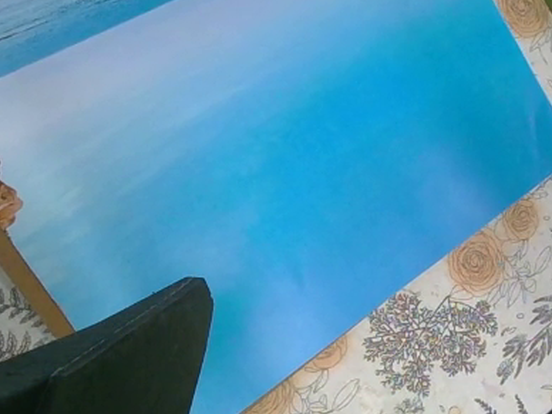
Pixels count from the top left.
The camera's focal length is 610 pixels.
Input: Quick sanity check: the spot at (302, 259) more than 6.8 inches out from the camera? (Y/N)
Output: Y.
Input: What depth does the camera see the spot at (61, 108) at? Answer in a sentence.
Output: The spot at (61, 108) lies at roughly 12.3 inches from the camera.
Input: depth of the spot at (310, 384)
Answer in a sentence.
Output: The range from the camera to the spot at (310, 384) is 12.9 inches.
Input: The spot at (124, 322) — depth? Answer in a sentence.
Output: The picture puts the spot at (124, 322) at a depth of 4.5 inches.
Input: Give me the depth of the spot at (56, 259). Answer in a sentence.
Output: From the lens, the spot at (56, 259) is about 12.0 inches away.
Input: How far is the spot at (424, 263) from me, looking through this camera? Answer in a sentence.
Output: The range from the camera to the spot at (424, 263) is 13.5 inches.
